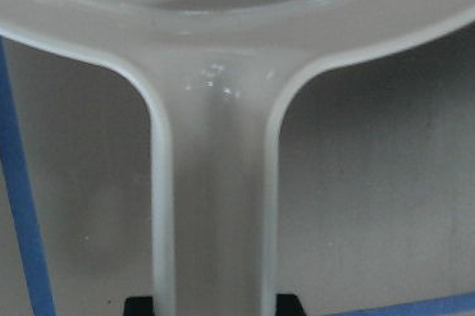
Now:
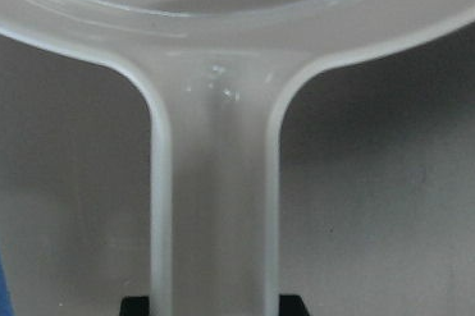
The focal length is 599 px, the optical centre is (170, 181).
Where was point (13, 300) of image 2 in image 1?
[43, 236]
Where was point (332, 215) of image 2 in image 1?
[342, 159]
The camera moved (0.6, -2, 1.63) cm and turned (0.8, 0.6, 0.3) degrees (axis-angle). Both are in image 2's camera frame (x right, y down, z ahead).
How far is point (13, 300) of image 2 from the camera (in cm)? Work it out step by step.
Same point in image 1: (43, 236)
Lens distortion: small
Corrected for the turn = (43, 236) rotated by (-0.8, -0.6, -0.3) degrees = (37, 245)
Shift in y = 245 - 300 = -55 px
Pixels from centre = 245 - 181 = 64 px
Depth = (focal length × move down - pixels from centre × move ahead) / shift = (599 × (-2) - 64 × 1.63) / (-55) = (-1198 - 104.32) / (-55) = -1302.32 / (-55) = 23.7 cm
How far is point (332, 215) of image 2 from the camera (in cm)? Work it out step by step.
Same point in image 1: (342, 159)
Lens distortion: small
Corrected for the turn = (342, 159) rotated by (-0.8, -0.6, -0.3) degrees = (335, 167)
Shift in y = 167 - 215 = -48 px
Pixels from centre = 167 - 181 = -14 px
Depth = (focal length × move down - pixels from centre × move ahead) / shift = (599 × (-2) - (-14) × 1.63) / (-48) = (-1198 - (-22.82)) / (-48) = -1175.18 / (-48) = 24.5 cm
